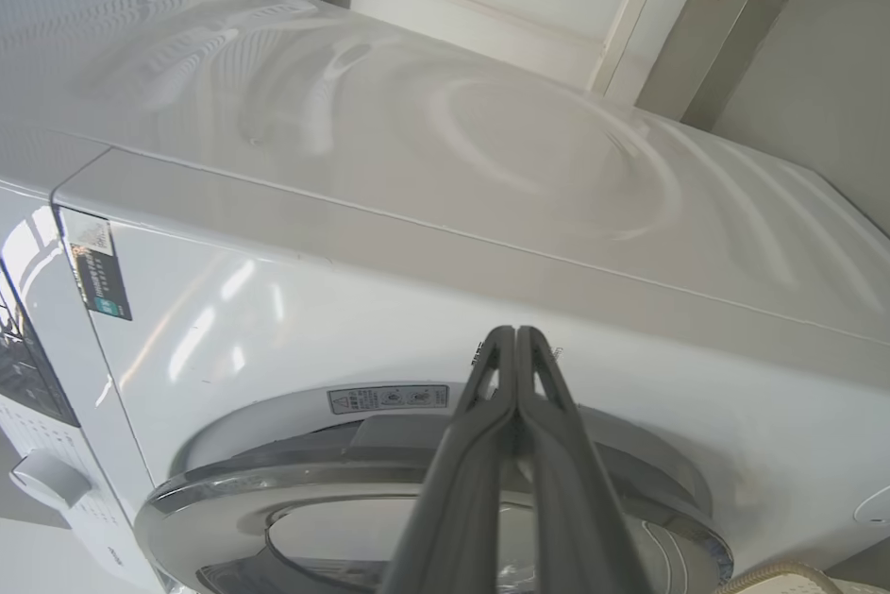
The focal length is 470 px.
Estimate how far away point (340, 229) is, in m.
0.240
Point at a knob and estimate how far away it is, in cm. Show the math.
Position in the image: (51, 483)
Endpoints: (20, 460), (79, 500)
Size in the image = √((79 - 20)² + (500 - 460)²) = 71 px
Physical size ≈ 5.3 cm
Distance from the camera = focal length · physical size / size in the image = 470 · 5.3 / 71 = 35.1 cm
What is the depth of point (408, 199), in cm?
27.7
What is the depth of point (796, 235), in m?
0.418
